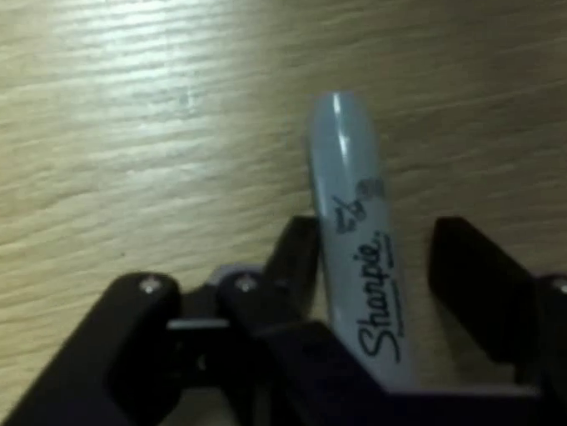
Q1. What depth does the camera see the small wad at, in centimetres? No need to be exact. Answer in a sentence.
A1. I don't see a small wad.

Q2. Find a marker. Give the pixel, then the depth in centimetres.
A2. <349, 163>, 16cm

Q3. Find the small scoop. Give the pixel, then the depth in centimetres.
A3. I'd need a view that shows the small scoop, and this one doesn't.

